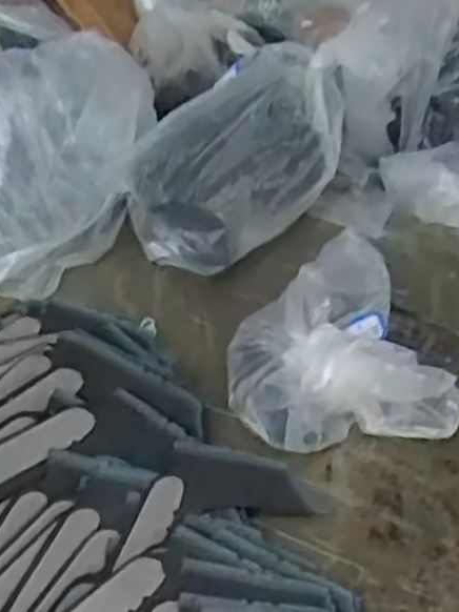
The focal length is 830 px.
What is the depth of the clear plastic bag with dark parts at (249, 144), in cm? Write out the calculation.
Opposite edges: (137, 237), (339, 90)
Physical size ≈ 20.8 cm
Apparent size = √((339 - 137)² + (237 - 90)²) = 250 px
Depth = focal length · physical size / apparent size = 830 · 20.8 / 250 = 69.1 cm
